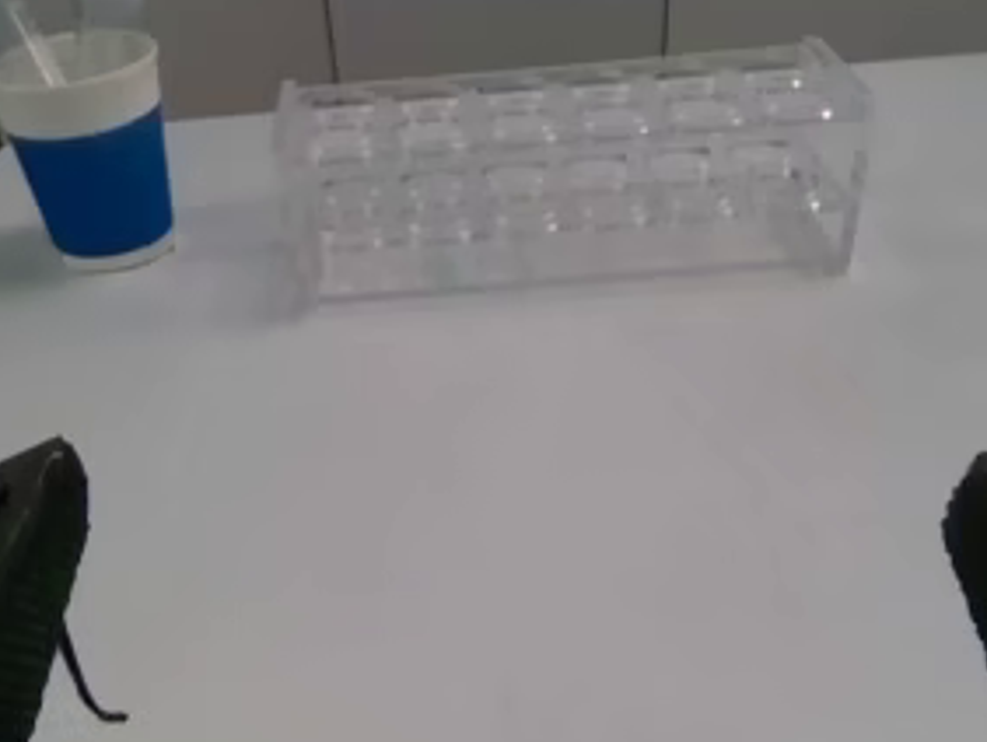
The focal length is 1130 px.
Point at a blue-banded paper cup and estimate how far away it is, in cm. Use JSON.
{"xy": [85, 127], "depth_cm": 48.9}
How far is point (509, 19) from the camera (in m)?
1.33
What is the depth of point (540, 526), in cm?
37.4
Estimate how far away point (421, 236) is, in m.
0.48
